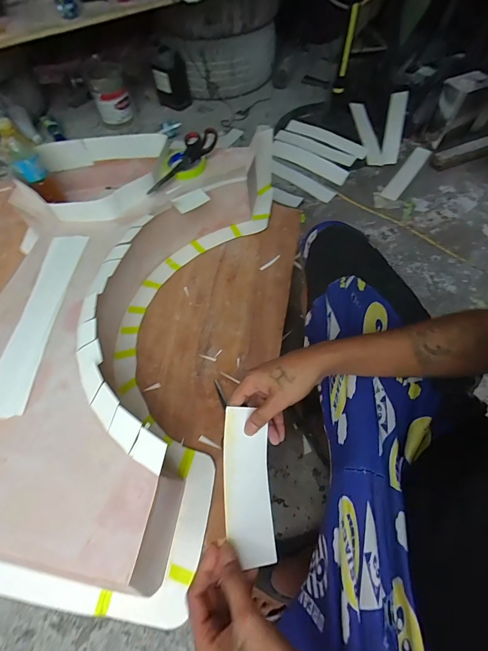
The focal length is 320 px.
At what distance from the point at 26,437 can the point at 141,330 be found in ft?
0.96

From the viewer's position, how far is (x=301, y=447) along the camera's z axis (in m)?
0.78

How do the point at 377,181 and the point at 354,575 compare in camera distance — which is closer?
the point at 354,575

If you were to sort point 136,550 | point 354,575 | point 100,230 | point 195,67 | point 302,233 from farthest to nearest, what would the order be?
1. point 195,67
2. point 302,233
3. point 100,230
4. point 136,550
5. point 354,575

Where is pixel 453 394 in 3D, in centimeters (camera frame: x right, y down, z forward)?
(28.4, 9.3, 43.0)

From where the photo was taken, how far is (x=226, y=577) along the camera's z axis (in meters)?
0.31

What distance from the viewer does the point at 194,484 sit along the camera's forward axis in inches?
20.74

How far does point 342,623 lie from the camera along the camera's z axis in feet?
1.05

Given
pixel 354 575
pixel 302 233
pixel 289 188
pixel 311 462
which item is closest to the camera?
pixel 354 575

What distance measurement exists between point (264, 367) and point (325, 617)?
0.28 metres

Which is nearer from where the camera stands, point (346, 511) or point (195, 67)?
point (346, 511)

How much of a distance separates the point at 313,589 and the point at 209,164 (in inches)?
31.49

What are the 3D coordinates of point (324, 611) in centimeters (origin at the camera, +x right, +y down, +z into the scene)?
(8.9, 31.7, 35.0)

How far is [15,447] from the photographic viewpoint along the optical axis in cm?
44.5

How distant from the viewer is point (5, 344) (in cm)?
53.3

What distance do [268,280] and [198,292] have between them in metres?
0.16

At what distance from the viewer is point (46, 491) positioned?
0.41m

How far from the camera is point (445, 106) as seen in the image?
1215mm

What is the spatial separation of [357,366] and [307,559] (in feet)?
1.46

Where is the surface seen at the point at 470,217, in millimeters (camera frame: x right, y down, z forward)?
(804, -382, 1123)

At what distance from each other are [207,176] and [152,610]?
0.80 metres

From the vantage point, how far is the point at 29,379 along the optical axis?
19.68 inches
